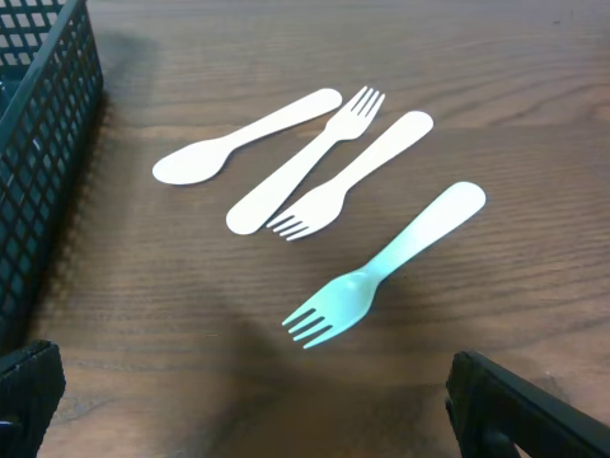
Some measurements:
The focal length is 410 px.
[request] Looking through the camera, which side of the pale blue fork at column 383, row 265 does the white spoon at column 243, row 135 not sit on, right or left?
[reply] Right
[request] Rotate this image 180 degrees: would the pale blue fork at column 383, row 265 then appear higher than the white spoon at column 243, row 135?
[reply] Yes
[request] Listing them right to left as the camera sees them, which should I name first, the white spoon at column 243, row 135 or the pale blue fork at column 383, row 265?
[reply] The pale blue fork
